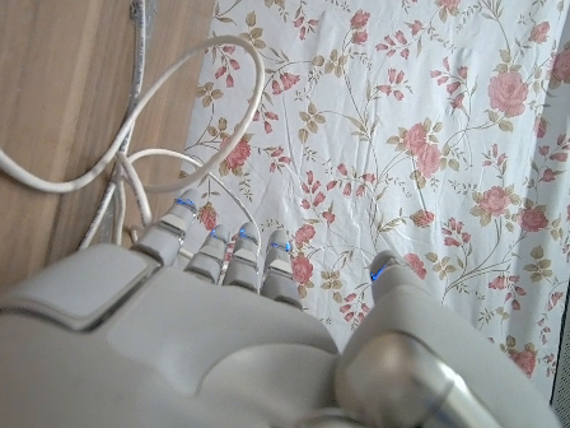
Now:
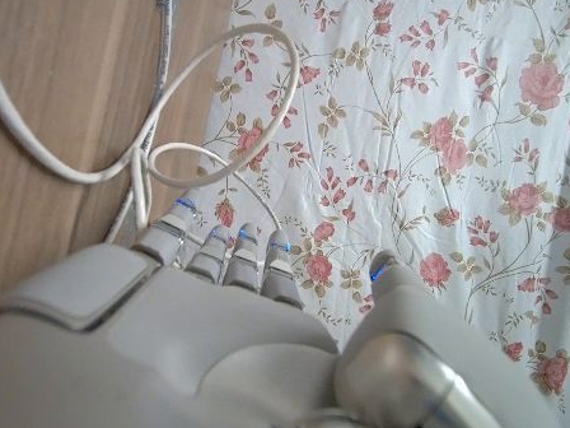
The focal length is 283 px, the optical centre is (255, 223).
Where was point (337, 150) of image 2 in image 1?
[317, 155]
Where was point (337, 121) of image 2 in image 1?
[317, 126]
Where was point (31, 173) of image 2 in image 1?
[0, 185]
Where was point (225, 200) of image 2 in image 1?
[208, 204]
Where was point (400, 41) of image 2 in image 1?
[376, 50]
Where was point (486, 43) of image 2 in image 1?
[457, 53]
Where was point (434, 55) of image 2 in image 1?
[408, 63]
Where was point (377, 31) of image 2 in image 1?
[354, 40]
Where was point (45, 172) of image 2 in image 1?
[14, 184]
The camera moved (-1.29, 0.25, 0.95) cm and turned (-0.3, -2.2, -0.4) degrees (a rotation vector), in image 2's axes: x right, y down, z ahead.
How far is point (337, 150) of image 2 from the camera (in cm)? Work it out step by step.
Match in image 1: (317, 155)
Lens distortion: small
Without the rotation = (317, 155) rotated by (0.3, 2.2, 0.4) degrees = (329, 153)
Shift in x = 329 - 337 = -8 px, too small to triangulate
Estimated depth: about 52.9 cm
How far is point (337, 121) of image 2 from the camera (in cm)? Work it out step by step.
Match in image 1: (317, 126)
Lens distortion: small, but non-square pixels can throw off triangulation
Estimated depth: about 52.7 cm
